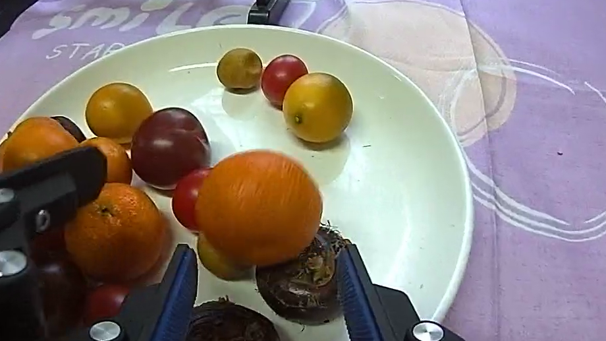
Determine whether the small yellow fruit at [319, 106] is narrower than 0.021 meters.
1. No
2. Yes
1. No

Give your best guess for how wide the orange at [260, 202] is.
1. 0.03 meters
2. 0.04 meters
3. 0.01 meters
2. 0.04 meters

How far from the camera would you say the orange at [260, 202] is?
1. 0.20 meters
2. 0.30 meters
3. 0.09 meters
4. 0.13 meters
4. 0.13 meters

How far do you reckon the white plate at [396, 186] is from the small yellow fruit at [319, 106]?
1. 0.09 meters
2. 0.06 meters
2. 0.06 meters

